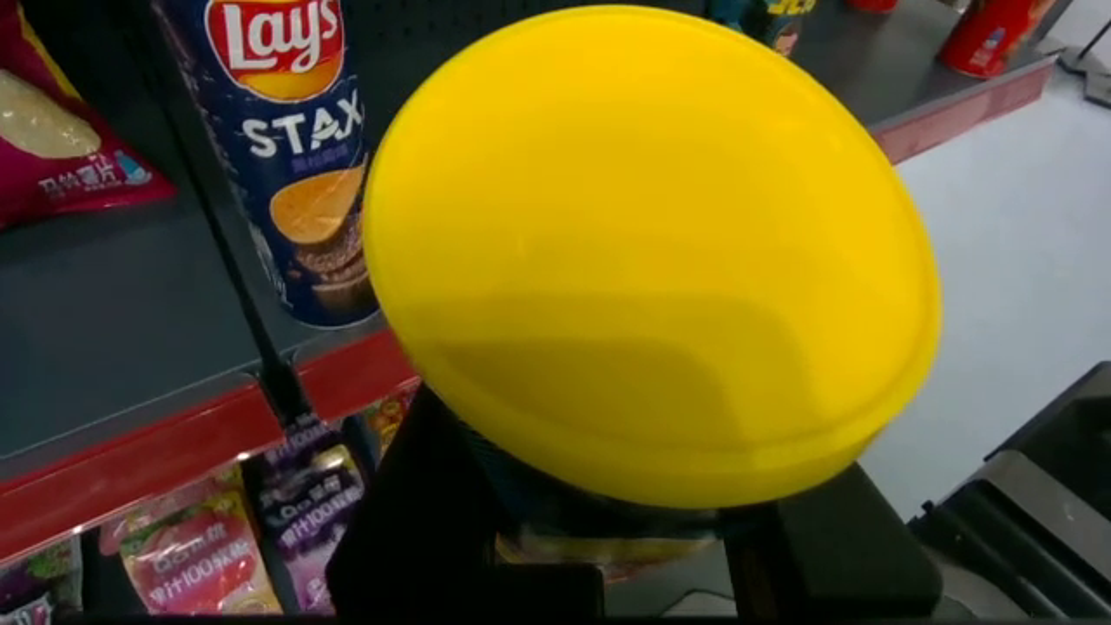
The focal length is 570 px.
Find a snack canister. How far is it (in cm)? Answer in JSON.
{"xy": [261, 49], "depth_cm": 20.2}
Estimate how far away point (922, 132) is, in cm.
54.5
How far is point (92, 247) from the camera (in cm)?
34.1
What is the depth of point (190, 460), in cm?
28.4
